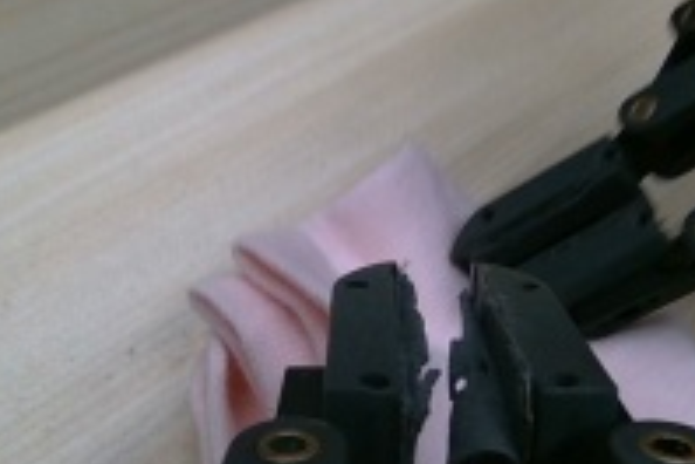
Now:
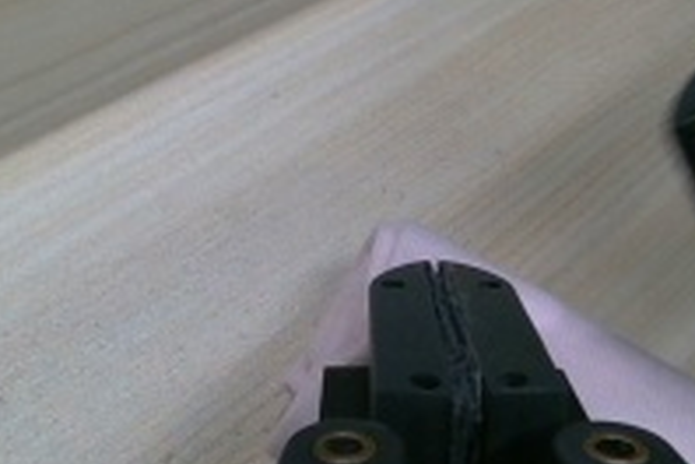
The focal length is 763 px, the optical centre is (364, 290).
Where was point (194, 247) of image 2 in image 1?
[157, 199]
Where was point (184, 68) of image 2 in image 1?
[154, 63]
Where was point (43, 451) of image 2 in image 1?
[35, 342]
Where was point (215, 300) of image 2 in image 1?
[172, 239]
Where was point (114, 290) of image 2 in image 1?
[92, 228]
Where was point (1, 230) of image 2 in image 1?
[6, 182]
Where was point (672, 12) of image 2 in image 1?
[567, 26]
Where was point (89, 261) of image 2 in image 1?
[74, 207]
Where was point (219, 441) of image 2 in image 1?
[169, 340]
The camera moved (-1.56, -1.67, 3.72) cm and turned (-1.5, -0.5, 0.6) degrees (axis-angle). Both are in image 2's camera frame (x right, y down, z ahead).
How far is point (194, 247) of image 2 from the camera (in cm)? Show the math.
Same point in image 1: (157, 199)
Lens distortion: small
With the camera's turn undone = (157, 199) rotated by (1.5, 0.5, -0.6) degrees = (162, 181)
Disparity in y = 181 - 247 = -66 px
Pixels from centre = 181 - 290 = -109 px
Depth = (focal length * move down - pixels from centre * move ahead) / disparity = (763 * (-1.67) - (-109) * 3.72) / (-66) = (-1274.21 - (-405.48)) / (-66) = -868.73 / (-66) = 13.2 cm
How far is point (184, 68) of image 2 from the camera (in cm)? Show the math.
Same point in image 1: (154, 63)
Lens distortion: small
With the camera's turn undone = (154, 63) rotated by (1.5, 0.5, -0.6) degrees = (157, 44)
Disparity in x = 157 - 184 = -27 px
Pixels from centre = 157 - 364 = -207 px
Depth = (focal length * move right - pixels from centre * move ahead) / disparity = (763 * (-1.56) - (-207) * 3.72) / (-27) = (-1190.28 - (-770.04)) / (-27) = -420.24 / (-27) = 15.6 cm
